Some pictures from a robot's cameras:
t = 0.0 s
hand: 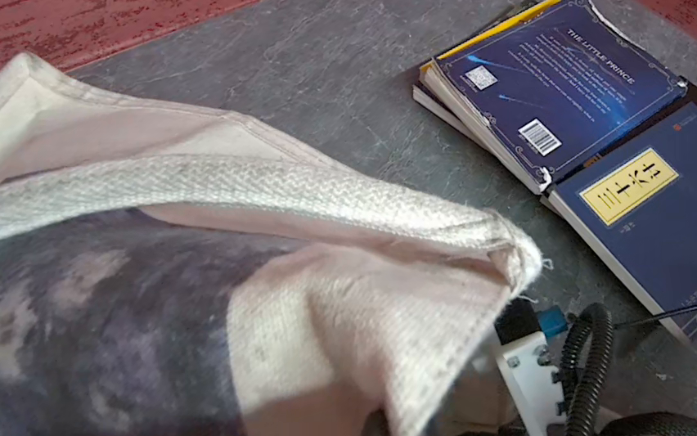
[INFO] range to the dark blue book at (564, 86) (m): 0.476
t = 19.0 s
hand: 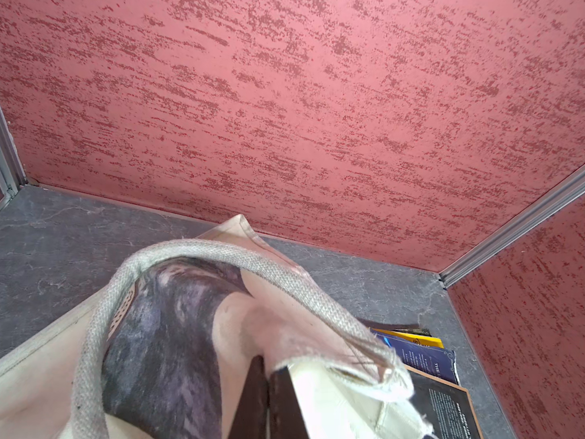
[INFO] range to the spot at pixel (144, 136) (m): 0.506
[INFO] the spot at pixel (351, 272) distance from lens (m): 0.750
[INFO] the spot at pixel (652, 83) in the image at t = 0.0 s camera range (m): 0.483
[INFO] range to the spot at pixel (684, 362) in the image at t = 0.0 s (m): 0.403
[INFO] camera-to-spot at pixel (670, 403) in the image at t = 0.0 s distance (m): 0.388
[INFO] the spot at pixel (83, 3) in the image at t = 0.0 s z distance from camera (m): 0.527
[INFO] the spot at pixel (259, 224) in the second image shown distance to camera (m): 0.708
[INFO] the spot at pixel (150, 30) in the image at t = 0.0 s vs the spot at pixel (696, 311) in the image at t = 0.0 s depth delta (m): 0.216
